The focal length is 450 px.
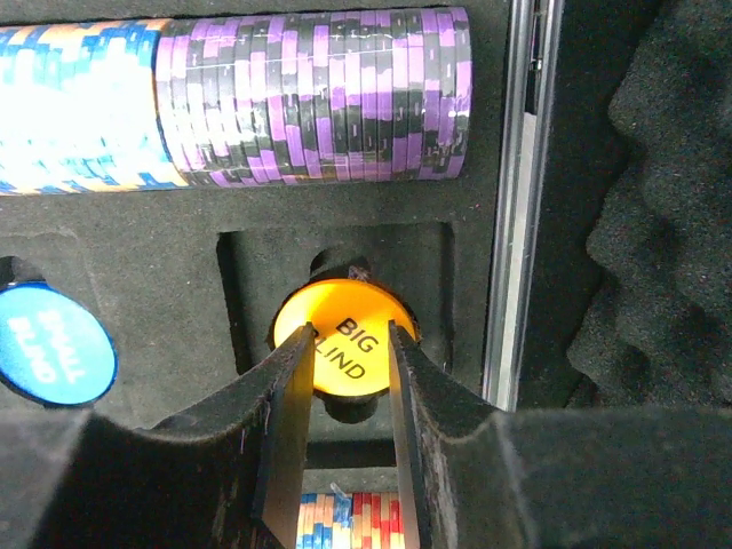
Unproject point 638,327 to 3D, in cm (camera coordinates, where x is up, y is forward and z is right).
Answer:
(-1.2, 10.6, 6.4)

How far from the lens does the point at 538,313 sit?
0.126m

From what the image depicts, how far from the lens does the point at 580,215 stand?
0.375 feet

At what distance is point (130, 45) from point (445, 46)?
67 mm

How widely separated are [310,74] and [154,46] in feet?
0.112

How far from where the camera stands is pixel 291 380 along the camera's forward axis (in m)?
0.103

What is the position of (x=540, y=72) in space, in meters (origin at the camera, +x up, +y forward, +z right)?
(0.048, 0.104, 0.040)

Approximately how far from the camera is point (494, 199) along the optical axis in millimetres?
121

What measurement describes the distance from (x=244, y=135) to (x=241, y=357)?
0.251ft

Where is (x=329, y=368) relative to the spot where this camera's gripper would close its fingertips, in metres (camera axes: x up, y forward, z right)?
(-0.011, 0.000, -0.007)

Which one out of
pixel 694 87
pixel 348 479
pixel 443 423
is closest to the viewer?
pixel 443 423

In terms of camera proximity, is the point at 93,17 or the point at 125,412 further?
the point at 125,412

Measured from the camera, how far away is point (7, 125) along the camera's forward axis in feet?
0.322

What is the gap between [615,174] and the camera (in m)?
0.111

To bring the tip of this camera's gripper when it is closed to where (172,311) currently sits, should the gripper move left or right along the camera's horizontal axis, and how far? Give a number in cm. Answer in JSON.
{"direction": "left", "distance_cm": 5.4}

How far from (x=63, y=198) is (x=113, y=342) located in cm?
4.7

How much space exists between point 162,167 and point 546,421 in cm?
10.0

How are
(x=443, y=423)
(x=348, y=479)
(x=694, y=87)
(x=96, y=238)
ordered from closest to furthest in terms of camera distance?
(x=443, y=423) → (x=694, y=87) → (x=96, y=238) → (x=348, y=479)

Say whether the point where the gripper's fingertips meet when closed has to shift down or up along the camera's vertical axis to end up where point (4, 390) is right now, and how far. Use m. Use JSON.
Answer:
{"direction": "down", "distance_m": 0.023}

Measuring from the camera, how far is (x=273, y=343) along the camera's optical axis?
0.153 metres

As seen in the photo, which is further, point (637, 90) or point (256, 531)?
point (637, 90)

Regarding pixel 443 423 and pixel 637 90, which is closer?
pixel 443 423

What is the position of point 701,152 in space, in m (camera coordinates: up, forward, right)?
(0.025, 0.090, 0.067)

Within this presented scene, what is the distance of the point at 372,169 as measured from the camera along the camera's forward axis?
107 mm

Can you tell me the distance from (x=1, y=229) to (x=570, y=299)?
161 mm

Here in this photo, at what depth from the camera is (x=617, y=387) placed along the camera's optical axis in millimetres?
120

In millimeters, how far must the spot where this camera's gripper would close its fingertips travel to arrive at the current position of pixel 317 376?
18
